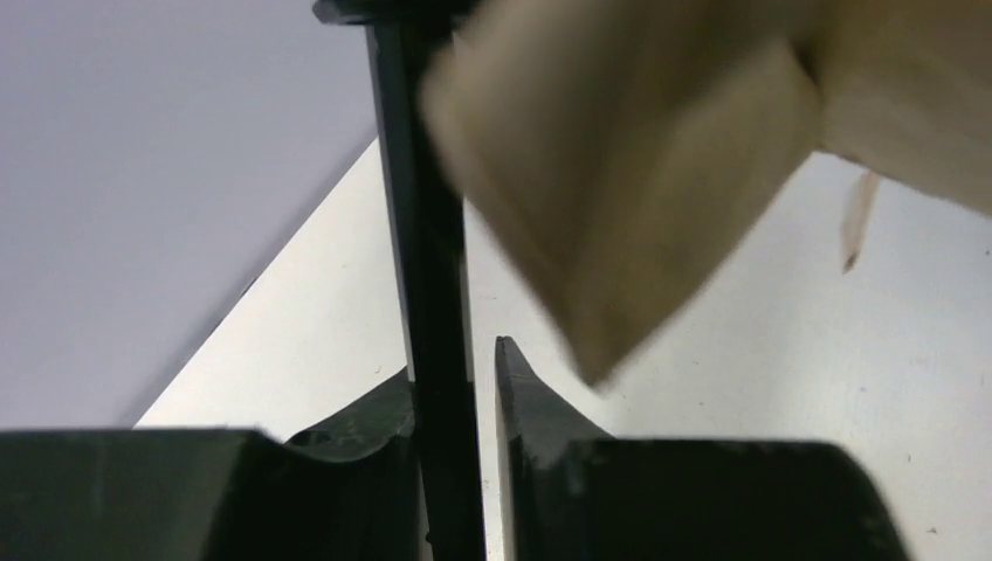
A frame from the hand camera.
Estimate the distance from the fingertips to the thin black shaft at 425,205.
Approx. 0.072 m.
